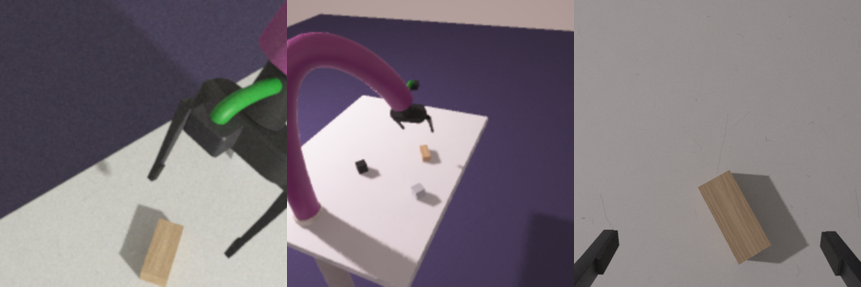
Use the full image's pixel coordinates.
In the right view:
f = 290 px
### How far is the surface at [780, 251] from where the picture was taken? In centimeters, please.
Approximately 26.9 cm

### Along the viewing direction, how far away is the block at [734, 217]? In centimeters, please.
Approximately 24.9 cm

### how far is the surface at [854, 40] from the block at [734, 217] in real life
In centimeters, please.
Approximately 23.8 cm

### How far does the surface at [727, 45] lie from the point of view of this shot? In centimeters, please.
Approximately 30.9 cm

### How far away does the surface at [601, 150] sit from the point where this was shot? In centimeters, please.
Approximately 28.0 cm

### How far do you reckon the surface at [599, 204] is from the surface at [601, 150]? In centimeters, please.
Approximately 5.2 cm

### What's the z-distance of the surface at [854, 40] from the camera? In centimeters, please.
Approximately 31.8 cm

